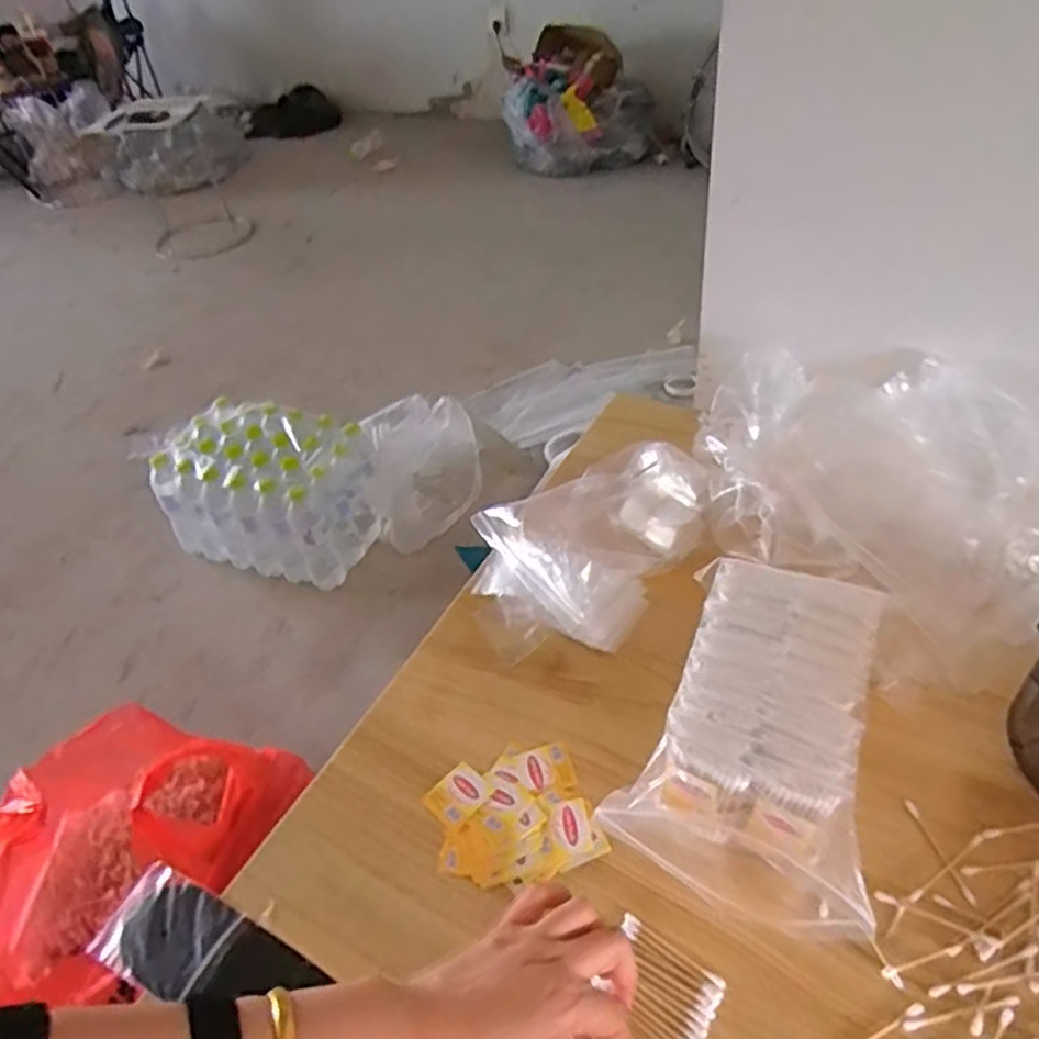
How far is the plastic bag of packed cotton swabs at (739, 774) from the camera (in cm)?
54.7
